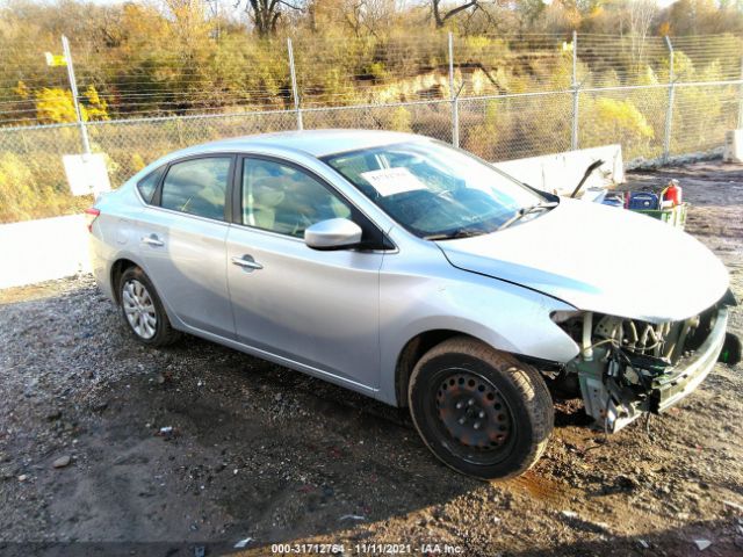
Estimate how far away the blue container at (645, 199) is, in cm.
605.1
